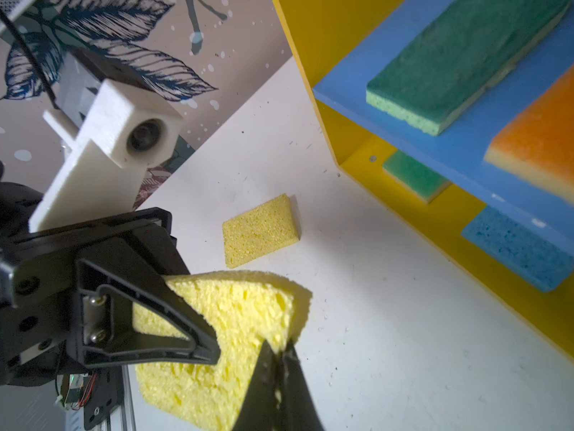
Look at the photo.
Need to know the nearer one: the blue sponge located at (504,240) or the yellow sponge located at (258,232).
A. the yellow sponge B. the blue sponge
B
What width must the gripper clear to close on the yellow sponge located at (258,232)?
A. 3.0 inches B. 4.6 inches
A
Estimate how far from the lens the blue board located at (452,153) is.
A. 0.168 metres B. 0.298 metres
A
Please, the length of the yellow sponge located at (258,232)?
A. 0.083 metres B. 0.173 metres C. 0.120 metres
C
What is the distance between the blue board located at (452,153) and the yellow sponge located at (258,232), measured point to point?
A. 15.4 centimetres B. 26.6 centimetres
B
